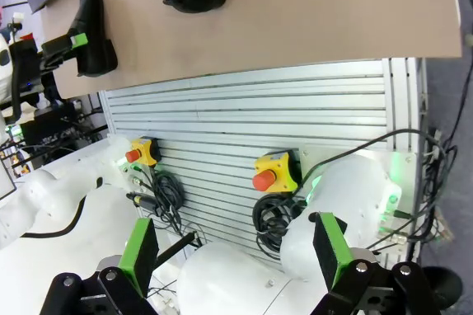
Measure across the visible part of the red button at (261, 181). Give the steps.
Real span ≈ 4.9 cm
Endpoints: (255, 188), (272, 171)
Span in the image = √((272 − 255)² + (188 − 171)²) = 24 px
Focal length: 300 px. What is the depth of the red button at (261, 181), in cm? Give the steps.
Distance = focal length × real span ÷ span in the image = 300 × 4.9 ÷ 24 = 61.2 cm
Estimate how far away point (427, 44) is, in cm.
29.7
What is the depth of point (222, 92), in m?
0.706
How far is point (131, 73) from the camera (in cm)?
67.2
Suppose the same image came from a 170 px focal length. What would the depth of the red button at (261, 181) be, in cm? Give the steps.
Distance = focal length × real span ÷ span in the image = 170 × 4.9 ÷ 24 = 34.7 cm
